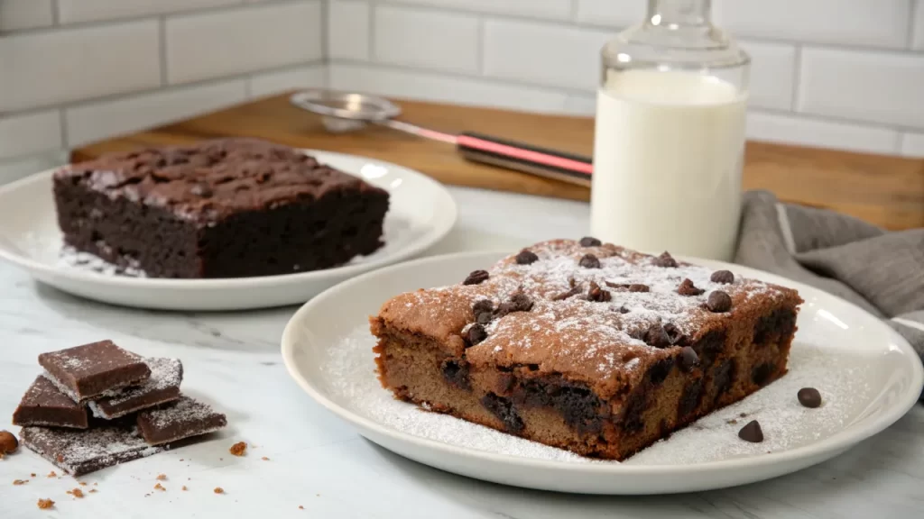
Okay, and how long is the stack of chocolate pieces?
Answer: Roughly 2.8 in.
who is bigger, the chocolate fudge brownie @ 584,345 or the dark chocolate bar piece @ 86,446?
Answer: The chocolate fudge brownie.
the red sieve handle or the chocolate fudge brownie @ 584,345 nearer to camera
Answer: The chocolate fudge brownie.
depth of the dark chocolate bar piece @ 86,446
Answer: Roughly 21.0 in.
